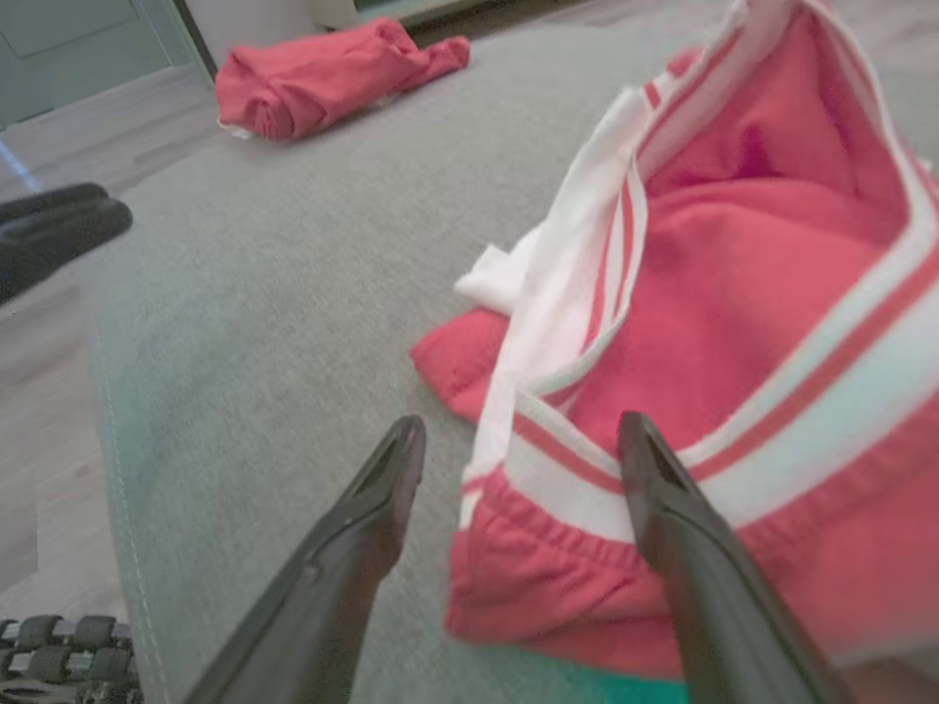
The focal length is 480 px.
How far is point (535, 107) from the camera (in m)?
0.297
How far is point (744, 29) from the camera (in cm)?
13.2
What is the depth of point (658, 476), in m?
0.087
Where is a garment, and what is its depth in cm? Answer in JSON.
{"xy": [290, 86], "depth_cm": 29.6}
